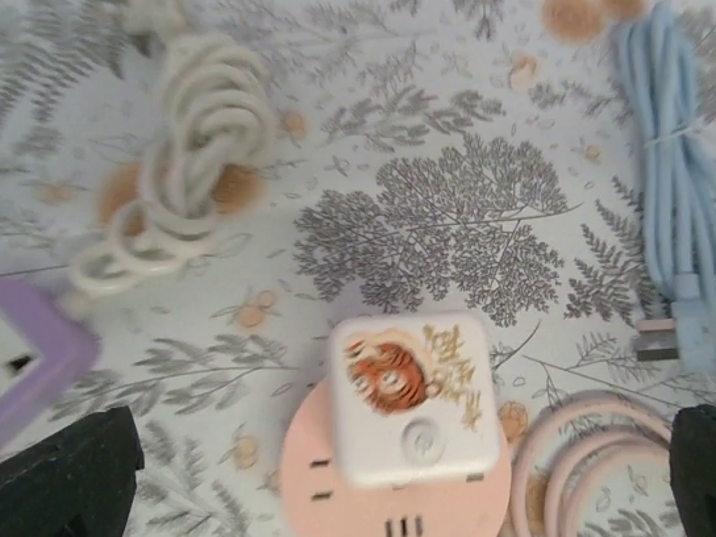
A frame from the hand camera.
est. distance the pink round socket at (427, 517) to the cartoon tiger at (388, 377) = 0.08 meters
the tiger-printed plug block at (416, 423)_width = 0.06 meters
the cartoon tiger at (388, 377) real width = 0.02 meters
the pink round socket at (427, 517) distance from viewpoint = 0.24 meters
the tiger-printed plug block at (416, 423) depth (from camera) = 0.19 meters
